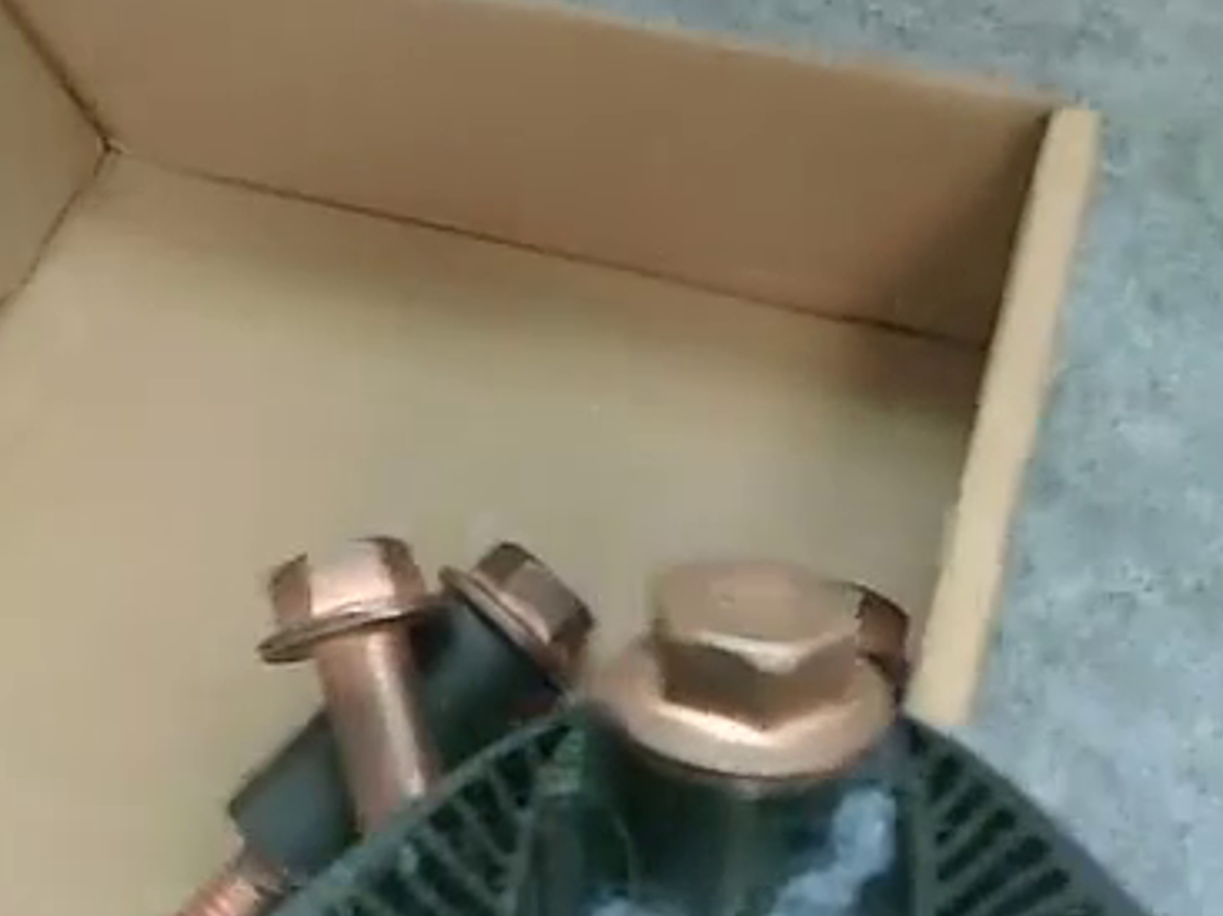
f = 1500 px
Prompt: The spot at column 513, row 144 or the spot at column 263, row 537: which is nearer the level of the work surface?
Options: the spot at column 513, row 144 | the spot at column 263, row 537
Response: the spot at column 263, row 537

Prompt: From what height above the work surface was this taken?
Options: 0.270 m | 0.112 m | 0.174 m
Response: 0.174 m

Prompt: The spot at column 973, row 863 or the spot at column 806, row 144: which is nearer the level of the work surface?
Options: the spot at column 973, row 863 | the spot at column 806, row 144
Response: the spot at column 806, row 144

